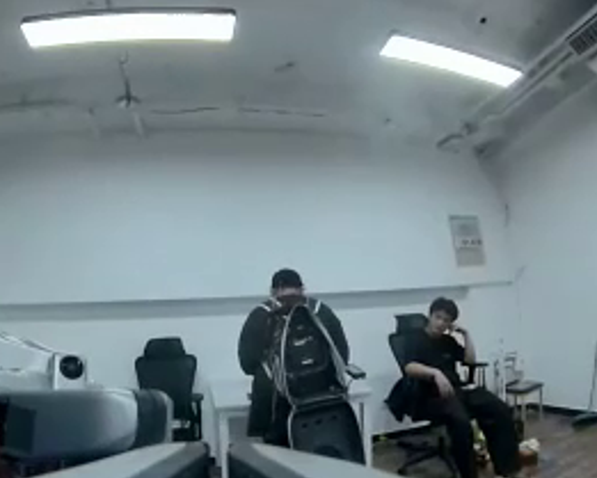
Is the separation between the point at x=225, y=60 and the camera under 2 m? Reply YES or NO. NO
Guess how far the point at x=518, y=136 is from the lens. about 3.75 m
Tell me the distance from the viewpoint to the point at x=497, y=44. about 2.78 m
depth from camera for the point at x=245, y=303 about 2.88 m
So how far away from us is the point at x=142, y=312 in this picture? about 2.59 m
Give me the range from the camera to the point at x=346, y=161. about 3.50 m
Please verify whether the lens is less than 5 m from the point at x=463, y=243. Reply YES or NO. YES
